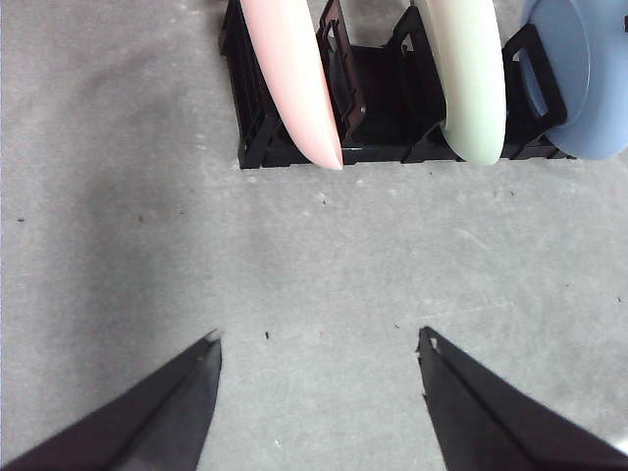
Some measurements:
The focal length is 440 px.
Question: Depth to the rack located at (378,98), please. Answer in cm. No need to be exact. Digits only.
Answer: 42

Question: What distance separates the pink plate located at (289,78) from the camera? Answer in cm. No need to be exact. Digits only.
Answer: 25

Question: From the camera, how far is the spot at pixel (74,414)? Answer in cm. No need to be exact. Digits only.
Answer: 27

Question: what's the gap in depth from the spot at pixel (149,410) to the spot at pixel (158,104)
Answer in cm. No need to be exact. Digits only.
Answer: 27

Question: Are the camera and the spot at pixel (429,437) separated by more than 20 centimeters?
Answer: yes

